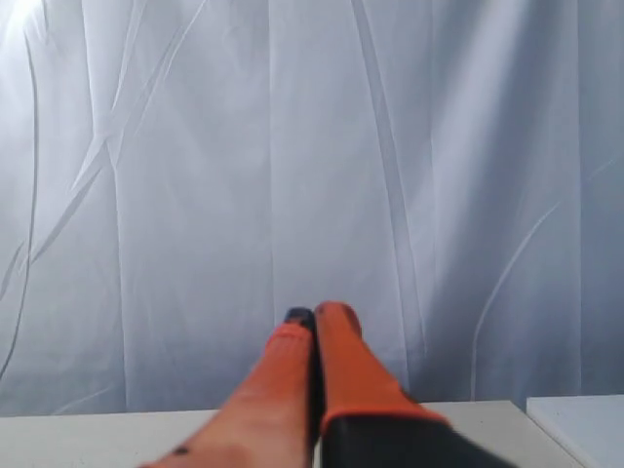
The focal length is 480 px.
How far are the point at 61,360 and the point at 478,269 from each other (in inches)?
27.69

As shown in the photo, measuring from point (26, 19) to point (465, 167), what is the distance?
720mm

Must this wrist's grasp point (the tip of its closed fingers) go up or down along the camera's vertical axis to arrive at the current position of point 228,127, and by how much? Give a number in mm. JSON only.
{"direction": "up", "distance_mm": 172}

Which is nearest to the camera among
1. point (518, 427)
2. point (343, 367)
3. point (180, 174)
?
point (343, 367)

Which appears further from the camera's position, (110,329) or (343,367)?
(110,329)

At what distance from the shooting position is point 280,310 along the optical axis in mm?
805

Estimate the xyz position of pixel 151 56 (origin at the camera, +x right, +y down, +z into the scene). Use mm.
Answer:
(-245, -243, 747)

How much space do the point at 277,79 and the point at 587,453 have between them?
654 mm

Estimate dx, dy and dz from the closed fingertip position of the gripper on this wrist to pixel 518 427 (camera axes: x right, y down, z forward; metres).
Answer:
(0.279, 0.256, 0.537)

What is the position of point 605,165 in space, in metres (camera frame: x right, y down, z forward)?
(0.489, -0.080, 0.803)

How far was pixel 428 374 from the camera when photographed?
831 millimetres

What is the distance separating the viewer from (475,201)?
80.3 centimetres

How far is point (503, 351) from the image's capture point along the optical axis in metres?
0.834

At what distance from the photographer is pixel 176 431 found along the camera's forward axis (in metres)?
0.630

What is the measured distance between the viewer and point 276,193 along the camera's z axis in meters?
0.784

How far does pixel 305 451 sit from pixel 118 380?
0.832 metres

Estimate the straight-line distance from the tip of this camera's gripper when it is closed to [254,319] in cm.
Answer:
70.5

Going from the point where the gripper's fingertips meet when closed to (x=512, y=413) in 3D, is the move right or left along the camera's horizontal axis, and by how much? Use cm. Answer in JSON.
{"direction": "right", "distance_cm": 28.7}

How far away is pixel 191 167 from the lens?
76.9cm

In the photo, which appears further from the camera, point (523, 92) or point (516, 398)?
point (516, 398)

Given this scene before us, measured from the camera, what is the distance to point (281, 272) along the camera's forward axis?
798 millimetres

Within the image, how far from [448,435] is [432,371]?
82.5 cm

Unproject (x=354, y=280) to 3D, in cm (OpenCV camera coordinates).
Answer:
(7.4, 11.2, 80.7)

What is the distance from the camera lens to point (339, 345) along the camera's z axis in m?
0.095

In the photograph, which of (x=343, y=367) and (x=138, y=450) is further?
(x=138, y=450)

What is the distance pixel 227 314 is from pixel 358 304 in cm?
21.9

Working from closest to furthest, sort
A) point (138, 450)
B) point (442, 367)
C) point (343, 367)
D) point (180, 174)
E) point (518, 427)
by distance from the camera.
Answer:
point (343, 367), point (138, 450), point (518, 427), point (180, 174), point (442, 367)
